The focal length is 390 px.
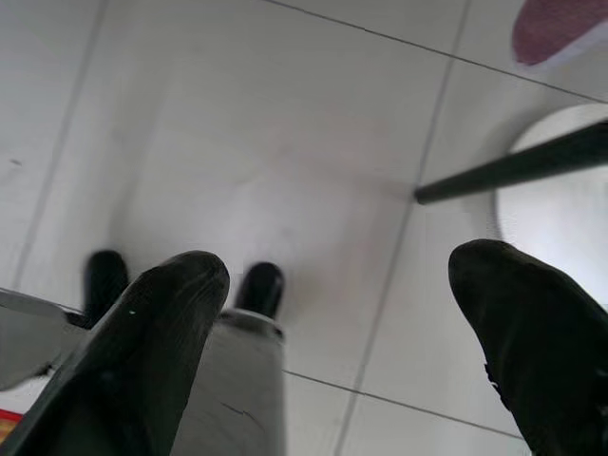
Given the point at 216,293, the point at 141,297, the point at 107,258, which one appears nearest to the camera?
the point at 141,297

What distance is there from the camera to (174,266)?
8.3 centimetres

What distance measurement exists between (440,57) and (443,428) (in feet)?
2.043

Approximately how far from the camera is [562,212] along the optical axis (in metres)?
0.593

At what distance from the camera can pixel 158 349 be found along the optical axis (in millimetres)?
65

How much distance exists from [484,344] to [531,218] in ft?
1.971

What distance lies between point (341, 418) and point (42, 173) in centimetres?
63.1

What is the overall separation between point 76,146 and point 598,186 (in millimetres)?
836

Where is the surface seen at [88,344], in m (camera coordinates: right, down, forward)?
(-0.034, 0.019, 0.060)

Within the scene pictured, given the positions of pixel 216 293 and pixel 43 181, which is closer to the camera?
pixel 216 293

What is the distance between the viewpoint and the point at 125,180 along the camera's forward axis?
0.623 meters

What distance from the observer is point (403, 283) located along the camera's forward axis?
0.629 metres

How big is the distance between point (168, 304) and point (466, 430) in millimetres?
711

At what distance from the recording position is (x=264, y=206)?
24.73 inches

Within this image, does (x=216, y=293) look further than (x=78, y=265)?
No

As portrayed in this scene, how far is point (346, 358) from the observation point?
2.047 feet

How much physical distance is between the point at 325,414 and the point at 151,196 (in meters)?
0.457

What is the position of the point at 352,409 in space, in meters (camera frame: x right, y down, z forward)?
(0.084, 0.308, 0.627)

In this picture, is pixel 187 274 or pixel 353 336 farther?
pixel 353 336

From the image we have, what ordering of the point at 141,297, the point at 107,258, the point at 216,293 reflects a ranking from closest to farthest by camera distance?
the point at 141,297 → the point at 216,293 → the point at 107,258

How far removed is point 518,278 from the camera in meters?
0.077

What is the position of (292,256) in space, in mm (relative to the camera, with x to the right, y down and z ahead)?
(-16, 54, 626)

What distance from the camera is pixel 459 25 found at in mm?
637
